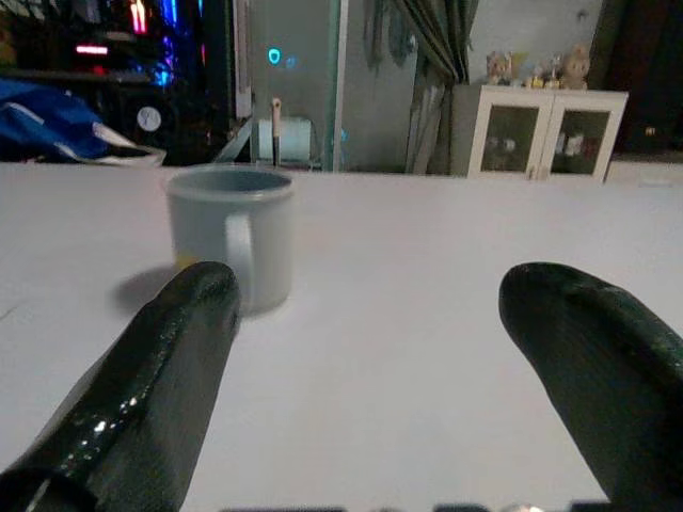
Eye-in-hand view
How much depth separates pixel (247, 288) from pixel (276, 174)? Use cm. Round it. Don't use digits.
five centimetres
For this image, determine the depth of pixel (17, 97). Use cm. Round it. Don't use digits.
seventy-nine centimetres
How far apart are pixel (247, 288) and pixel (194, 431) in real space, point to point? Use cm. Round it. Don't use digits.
twenty centimetres
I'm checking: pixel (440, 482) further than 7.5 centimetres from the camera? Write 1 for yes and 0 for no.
1
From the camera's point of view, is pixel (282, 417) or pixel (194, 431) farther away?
pixel (282, 417)
